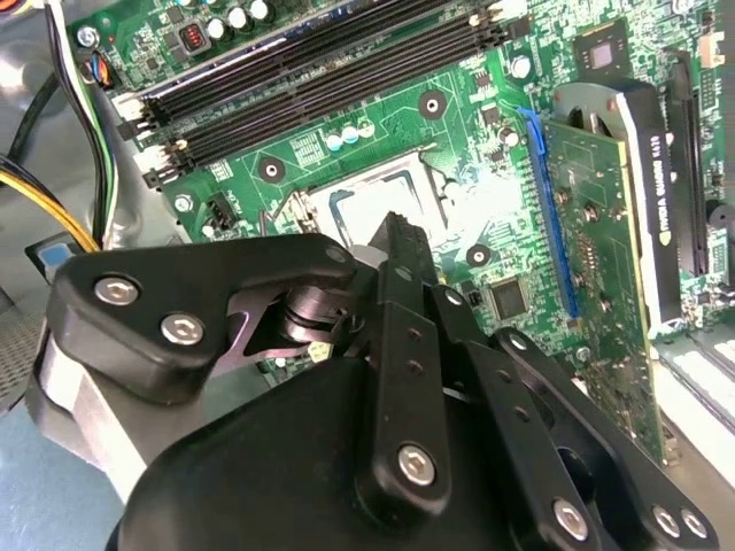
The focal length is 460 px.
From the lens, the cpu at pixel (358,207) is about 0.20 meters away.
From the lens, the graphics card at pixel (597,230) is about 0.16 meters away.
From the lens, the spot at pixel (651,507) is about 0.08 meters away.
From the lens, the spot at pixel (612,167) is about 0.14 meters away.
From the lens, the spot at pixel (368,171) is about 0.20 meters away.
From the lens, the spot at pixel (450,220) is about 0.21 meters away.
